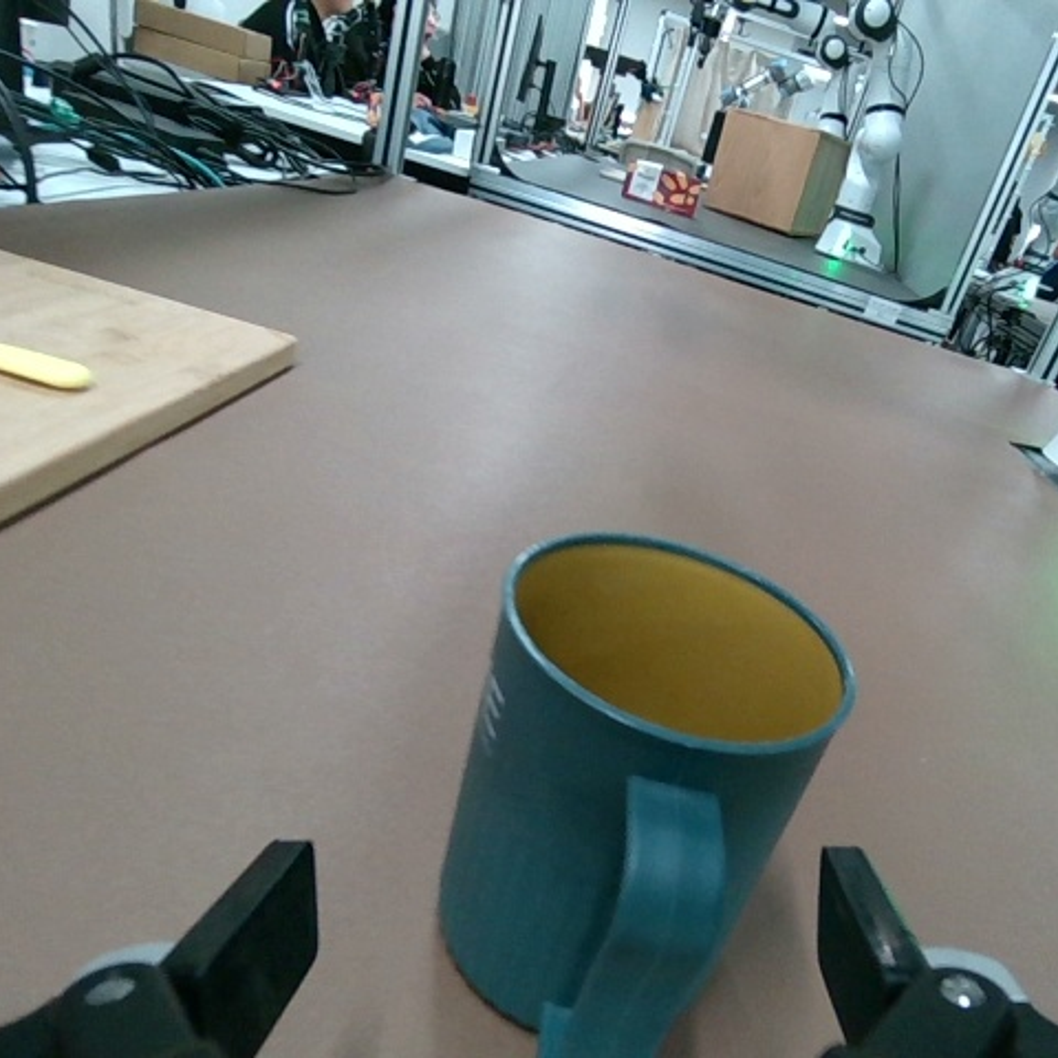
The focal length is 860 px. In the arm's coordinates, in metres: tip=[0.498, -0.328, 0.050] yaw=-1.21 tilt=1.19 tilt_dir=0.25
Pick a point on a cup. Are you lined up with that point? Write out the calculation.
Cup: pixel (640, 814)
Spot straight below the gripper: (570, 861)
Error right in the image ≈ 0.008 m
Error up in the image ≈ -0.007 m, ignoring height (the point only appears above the landing spot because of the viewpoint)
Image right, in the arm's axes = (cos(yaw), sin(yaw)) = (cos(-1.21), sin(-1.21)) = (0.353, -0.936)
Image up, in the arm's axes = (-sin(yaw), cos(yaw)) = (0.936, 0.353)
Move = error right · image right + error up · image up = 0.008 · (0.353, -0.936) + (-0.007) · (0.936, 0.353) = (-0.004, -0.010) m
Target = tip + move = (0.498, -0.328) + (-0.004, -0.010) = (0.494, -0.338) m
Distance to move = √((-0.004)² + (-0.010)²) = 0.011 m
Lined up (within 0.02 m)? 0.011 < 0.02, so yes
